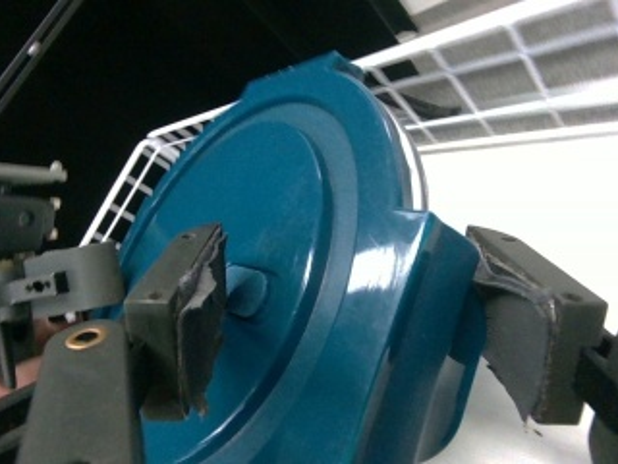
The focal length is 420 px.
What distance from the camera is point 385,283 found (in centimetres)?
7.5

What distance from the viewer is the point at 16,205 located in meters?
0.219

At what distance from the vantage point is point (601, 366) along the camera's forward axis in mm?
63

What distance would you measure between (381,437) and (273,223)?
0.188 feet

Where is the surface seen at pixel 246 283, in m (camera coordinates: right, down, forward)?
(-0.015, 0.012, 0.102)

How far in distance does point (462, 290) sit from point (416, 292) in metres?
0.013

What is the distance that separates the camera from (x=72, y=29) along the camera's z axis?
82.3cm

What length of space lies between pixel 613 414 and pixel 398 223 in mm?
43

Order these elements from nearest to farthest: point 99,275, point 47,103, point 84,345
point 84,345 → point 99,275 → point 47,103

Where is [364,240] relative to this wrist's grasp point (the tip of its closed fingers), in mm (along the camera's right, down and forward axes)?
(2, -5, -28)

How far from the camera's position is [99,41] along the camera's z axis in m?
0.851

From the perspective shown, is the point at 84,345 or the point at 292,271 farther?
the point at 292,271

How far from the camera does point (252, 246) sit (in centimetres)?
11.5

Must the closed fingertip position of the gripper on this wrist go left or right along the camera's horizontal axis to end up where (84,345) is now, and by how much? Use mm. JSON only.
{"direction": "left", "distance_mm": 42}

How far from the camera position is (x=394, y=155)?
3.48 inches

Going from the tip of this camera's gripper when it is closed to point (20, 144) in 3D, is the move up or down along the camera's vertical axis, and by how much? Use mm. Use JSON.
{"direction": "up", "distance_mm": 181}

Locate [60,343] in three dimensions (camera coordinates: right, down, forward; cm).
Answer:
(-3.7, 1.7, 6.2)

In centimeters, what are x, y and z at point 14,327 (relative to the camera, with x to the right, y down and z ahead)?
(-12.6, 4.1, 17.8)

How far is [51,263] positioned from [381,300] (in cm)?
13.5

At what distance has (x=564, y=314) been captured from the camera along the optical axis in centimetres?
6.4

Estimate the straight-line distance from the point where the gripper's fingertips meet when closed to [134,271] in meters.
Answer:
0.133

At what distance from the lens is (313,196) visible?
99 millimetres

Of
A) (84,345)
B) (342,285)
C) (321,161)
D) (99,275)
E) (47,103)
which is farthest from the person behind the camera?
(47,103)

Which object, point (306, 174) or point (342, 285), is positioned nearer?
point (342, 285)

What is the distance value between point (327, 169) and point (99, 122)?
0.927 m

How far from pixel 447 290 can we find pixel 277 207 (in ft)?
0.172

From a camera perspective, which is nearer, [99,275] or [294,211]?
[294,211]
